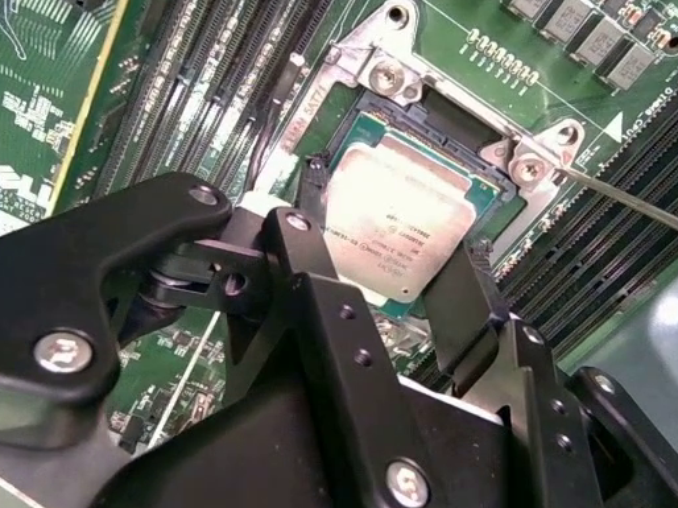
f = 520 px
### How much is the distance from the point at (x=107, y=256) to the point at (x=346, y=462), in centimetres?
roughly 4.8 cm

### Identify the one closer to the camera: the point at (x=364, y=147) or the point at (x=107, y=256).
the point at (x=107, y=256)

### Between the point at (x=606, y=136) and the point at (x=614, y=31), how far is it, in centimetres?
roughly 3.0 cm

